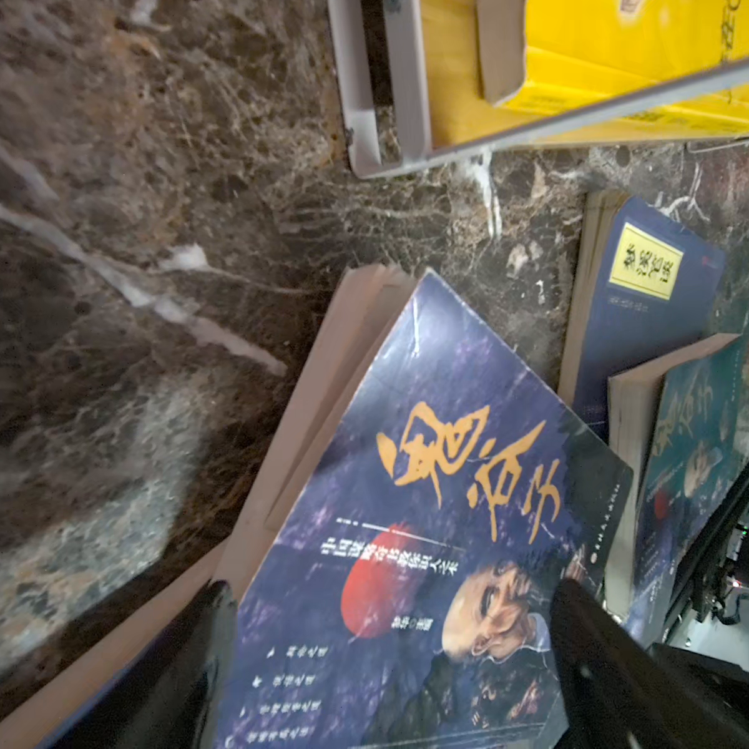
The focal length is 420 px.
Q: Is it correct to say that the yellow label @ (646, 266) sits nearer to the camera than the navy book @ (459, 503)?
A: No
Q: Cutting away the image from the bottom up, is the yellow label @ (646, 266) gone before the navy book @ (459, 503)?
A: No
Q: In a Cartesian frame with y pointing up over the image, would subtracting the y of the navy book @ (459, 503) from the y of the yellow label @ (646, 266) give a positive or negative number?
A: Positive
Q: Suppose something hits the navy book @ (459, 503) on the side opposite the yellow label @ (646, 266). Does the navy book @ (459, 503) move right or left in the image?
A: Right
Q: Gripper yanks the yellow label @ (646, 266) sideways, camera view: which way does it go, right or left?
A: Left
